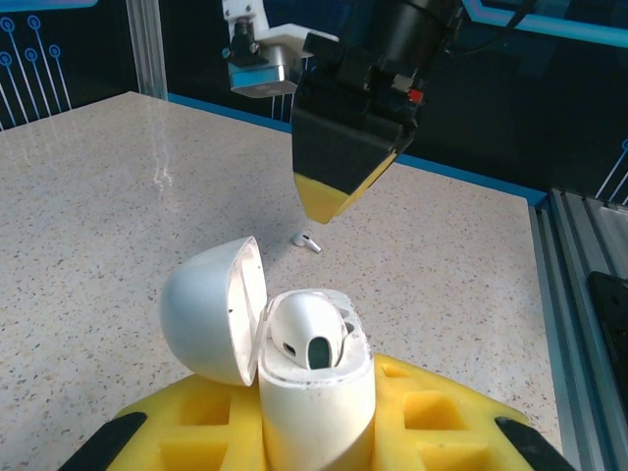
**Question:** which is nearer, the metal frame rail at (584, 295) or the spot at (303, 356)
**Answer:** the spot at (303, 356)

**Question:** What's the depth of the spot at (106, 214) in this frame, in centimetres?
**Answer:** roughly 40.0 centimetres

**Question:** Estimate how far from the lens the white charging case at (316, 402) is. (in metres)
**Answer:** roughly 0.057 metres

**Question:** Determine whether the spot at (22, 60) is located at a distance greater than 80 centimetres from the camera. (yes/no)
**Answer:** no

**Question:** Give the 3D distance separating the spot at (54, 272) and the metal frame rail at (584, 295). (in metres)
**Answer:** roughly 0.503 metres

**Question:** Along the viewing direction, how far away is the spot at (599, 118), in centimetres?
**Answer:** roughly 50.8 centimetres

